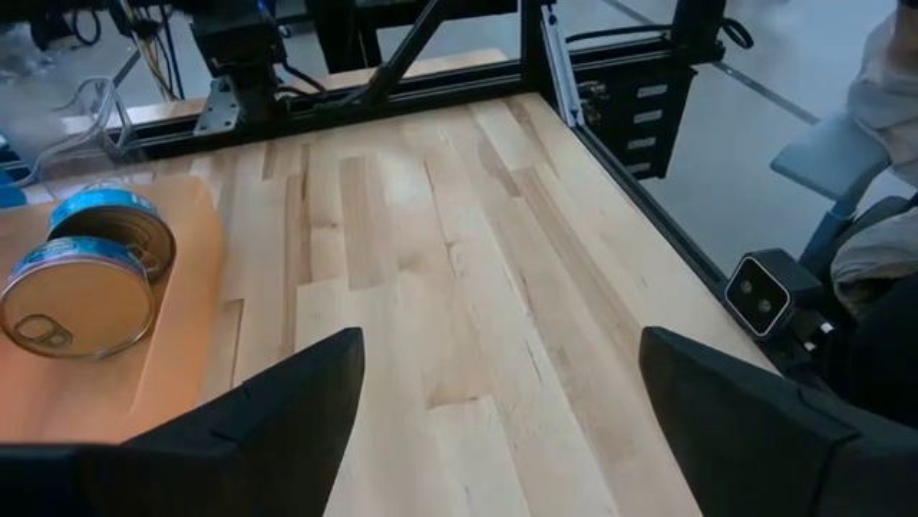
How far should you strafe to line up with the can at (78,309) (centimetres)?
28.5 cm to the left
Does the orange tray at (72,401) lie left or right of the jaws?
left
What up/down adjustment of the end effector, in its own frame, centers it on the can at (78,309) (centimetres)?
8.7 cm down
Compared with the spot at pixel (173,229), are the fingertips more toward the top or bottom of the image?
bottom
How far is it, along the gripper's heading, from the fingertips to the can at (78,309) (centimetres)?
19.8 cm
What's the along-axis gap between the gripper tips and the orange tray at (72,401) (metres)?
0.175 m
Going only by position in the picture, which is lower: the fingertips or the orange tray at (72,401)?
the orange tray at (72,401)
